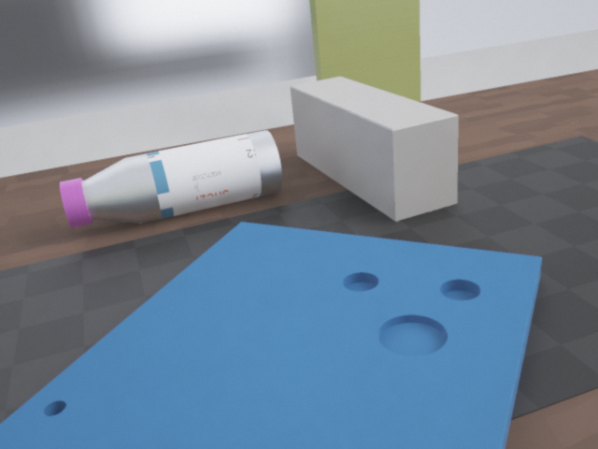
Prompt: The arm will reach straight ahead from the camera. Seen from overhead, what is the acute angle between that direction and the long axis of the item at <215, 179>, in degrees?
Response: about 73 deg

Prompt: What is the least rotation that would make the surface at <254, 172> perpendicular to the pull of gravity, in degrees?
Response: about 83 deg

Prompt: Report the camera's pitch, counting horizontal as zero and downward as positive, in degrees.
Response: about 25 deg

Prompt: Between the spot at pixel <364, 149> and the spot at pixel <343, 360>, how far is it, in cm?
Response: about 17.4 centimeters

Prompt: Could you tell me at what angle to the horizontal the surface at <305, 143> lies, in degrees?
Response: about 90 deg

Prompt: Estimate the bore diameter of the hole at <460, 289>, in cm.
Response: about 1.8 centimeters

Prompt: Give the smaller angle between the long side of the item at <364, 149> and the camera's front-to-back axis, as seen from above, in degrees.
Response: about 20 deg

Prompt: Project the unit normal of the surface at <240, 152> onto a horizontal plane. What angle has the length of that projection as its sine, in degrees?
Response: about 44 deg

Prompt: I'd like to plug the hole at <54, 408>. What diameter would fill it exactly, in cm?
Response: about 0.8 centimeters

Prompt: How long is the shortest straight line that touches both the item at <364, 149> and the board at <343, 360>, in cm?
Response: about 4.2 centimeters

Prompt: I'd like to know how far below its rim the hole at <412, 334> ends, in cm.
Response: about 0.4 centimeters

